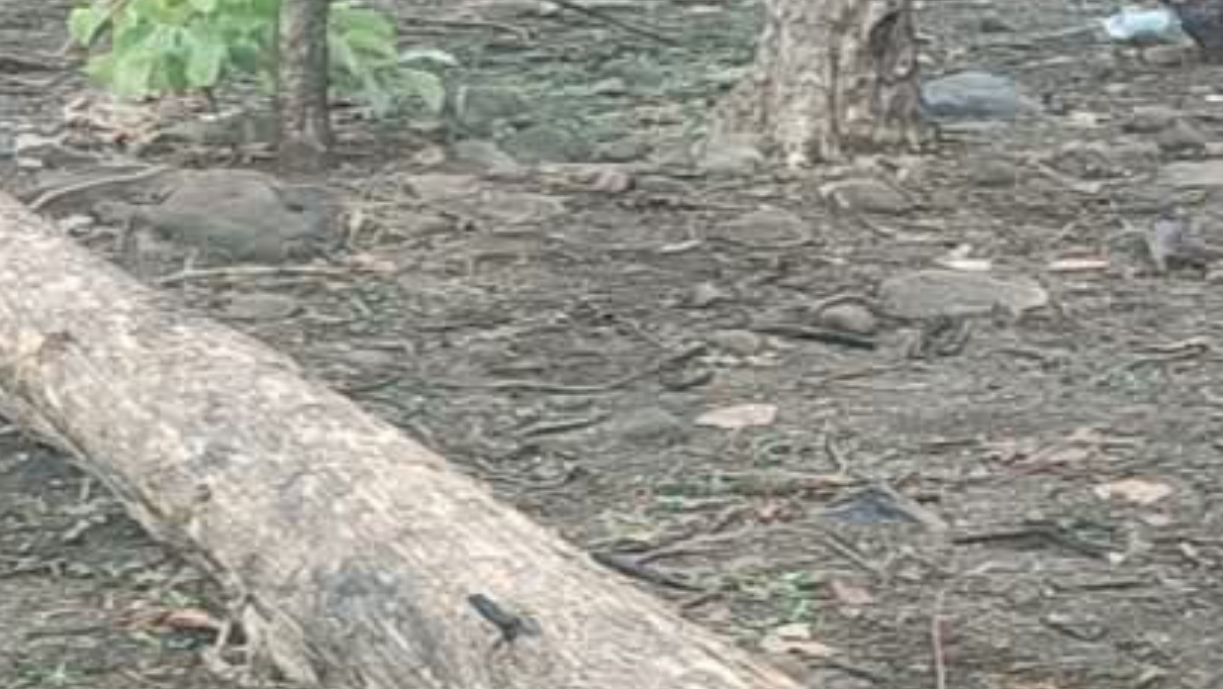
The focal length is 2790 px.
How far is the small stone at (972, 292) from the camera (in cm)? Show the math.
Endpoints: (872, 296), (1049, 296)
Physical size ≈ 35.9 cm
Apparent size = 1049 - 872 = 177 px
Depth = focal length * physical size / apparent size = 2790 * 35.9 / 177 = 565.9 cm
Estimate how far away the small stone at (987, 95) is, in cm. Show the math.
Endpoints: (921, 107), (1040, 100)
Physical size ≈ 30.2 cm
Apparent size = sqrt((1040 - 921)^2 + (107 - 100)^2) = 119 px
Depth = focal length * physical size / apparent size = 2790 * 30.2 / 119 = 708.1 cm
